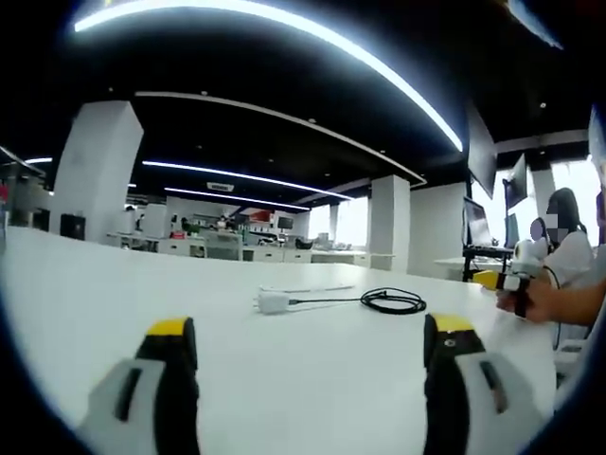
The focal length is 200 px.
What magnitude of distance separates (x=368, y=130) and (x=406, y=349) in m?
3.523

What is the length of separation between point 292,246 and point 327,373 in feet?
11.911

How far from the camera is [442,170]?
394.0 centimetres

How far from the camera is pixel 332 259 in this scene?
11.596 feet

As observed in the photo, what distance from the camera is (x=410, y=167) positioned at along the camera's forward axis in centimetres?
416.8

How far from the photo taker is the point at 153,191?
5.112 meters

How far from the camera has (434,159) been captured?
11.799ft

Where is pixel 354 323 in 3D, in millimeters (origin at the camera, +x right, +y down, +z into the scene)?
(81, 165, 307)

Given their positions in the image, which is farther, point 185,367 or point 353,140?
point 353,140

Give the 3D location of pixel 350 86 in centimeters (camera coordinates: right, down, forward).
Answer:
(56.5, -183.3, 209.3)

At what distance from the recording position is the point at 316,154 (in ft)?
13.327

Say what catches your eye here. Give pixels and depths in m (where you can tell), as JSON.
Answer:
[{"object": "white desk", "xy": [311, 380], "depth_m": 0.150}, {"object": "black Type-C cable", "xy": [388, 301]}]

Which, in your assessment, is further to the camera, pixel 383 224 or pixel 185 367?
pixel 383 224

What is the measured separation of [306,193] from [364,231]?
222.7 cm

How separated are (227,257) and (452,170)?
5.066 meters

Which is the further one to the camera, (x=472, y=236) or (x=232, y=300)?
(x=472, y=236)

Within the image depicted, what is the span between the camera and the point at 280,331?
26.4 centimetres

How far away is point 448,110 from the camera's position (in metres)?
1.974
